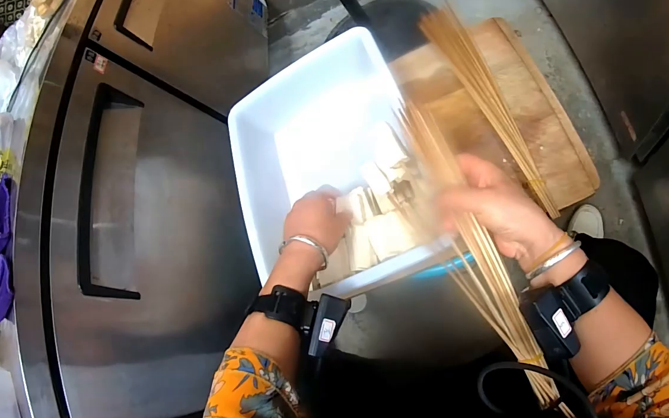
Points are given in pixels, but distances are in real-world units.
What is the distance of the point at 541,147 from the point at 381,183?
0.233 m

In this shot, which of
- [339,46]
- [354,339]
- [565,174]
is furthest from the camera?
[354,339]

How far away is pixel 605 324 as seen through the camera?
23.8cm

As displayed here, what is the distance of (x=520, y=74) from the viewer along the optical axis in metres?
0.472

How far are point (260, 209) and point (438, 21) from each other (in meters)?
0.422

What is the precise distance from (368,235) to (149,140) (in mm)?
398

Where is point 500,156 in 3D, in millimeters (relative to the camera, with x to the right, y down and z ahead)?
(230, -75, 470)

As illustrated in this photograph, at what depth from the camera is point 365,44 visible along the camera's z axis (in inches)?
19.42

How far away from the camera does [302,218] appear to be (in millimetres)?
440

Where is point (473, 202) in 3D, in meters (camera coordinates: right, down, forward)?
(0.126, -0.006, 0.316)

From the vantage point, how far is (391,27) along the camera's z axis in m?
1.021

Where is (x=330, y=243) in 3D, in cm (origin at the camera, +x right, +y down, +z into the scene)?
(-0.5, 3.9, 41.8)

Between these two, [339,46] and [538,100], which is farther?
[339,46]

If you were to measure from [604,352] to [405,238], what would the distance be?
0.888ft

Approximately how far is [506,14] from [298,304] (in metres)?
1.012

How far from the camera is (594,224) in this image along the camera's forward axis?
64.8 centimetres

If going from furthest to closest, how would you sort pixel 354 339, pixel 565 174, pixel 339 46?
pixel 354 339 > pixel 339 46 > pixel 565 174

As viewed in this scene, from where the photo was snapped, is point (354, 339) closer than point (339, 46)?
No

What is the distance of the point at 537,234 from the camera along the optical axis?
0.895 feet

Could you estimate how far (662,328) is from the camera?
0.561 metres

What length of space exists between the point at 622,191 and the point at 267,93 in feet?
2.626

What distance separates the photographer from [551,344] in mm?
250
